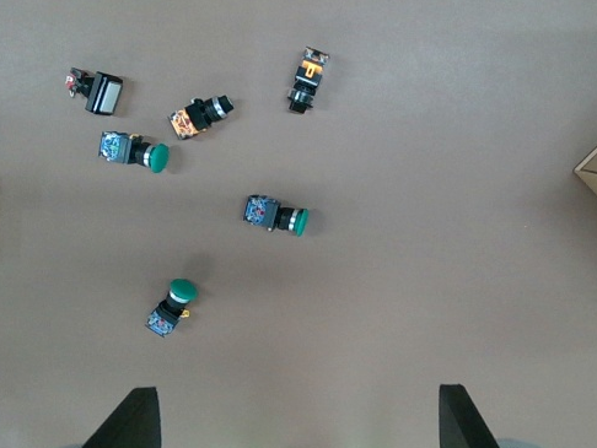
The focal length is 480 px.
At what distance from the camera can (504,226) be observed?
24.06 inches

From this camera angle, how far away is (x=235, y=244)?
0.653m

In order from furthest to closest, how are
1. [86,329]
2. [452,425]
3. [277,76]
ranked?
1. [86,329]
2. [277,76]
3. [452,425]

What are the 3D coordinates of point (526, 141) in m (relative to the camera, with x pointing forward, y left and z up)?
(0.585, -0.291, 0.105)

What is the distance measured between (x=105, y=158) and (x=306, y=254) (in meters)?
0.295

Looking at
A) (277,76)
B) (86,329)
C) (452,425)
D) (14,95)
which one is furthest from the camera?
(86,329)

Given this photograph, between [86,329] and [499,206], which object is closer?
[499,206]

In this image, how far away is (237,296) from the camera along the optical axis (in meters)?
0.669

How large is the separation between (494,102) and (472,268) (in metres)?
0.218

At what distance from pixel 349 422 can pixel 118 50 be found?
600 mm

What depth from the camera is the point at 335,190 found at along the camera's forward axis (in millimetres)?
623

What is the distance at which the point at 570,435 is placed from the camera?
0.665 meters

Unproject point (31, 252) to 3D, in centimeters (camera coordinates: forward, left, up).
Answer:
(68.4, 37.1, -3.9)

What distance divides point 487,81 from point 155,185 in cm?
44.8

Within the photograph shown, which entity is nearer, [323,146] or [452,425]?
[452,425]

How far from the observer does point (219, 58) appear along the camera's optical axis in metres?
0.601

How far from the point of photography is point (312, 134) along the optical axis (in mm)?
610

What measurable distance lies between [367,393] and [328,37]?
0.490m

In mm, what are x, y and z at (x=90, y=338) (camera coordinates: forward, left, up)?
(705, 299, -165)

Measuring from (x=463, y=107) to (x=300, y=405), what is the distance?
0.475m

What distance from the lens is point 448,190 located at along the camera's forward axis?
0.608 metres

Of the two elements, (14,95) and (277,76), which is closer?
(277,76)

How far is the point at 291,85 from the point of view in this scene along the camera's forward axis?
23.60 inches
